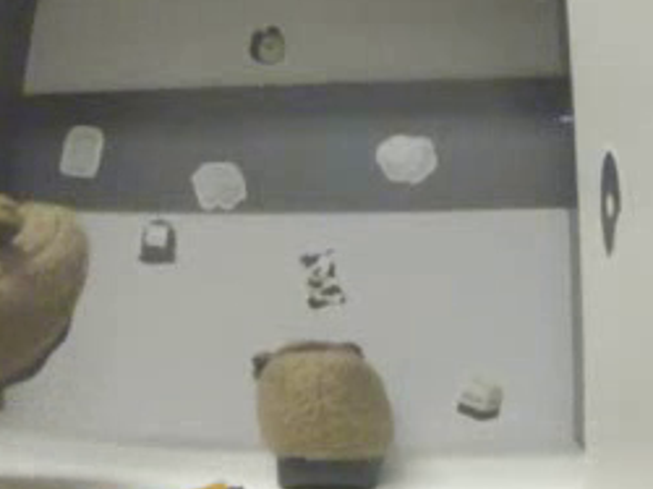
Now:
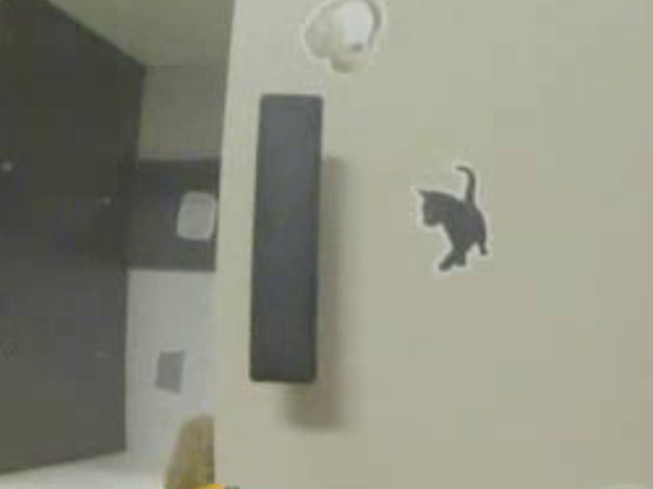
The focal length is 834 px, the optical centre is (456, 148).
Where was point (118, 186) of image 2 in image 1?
[0, 117]
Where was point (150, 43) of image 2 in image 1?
out of view
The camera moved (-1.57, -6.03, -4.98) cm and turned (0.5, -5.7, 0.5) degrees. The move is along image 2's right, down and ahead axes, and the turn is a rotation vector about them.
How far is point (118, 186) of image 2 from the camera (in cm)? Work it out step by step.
Match in image 1: (0, 117)
Lens distortion: too large to triangulate
Depth ≈ 75.9 cm
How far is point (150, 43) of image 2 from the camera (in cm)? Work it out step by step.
Match in image 1: out of view, so can't triangulate
Depth ≈ 75.9 cm
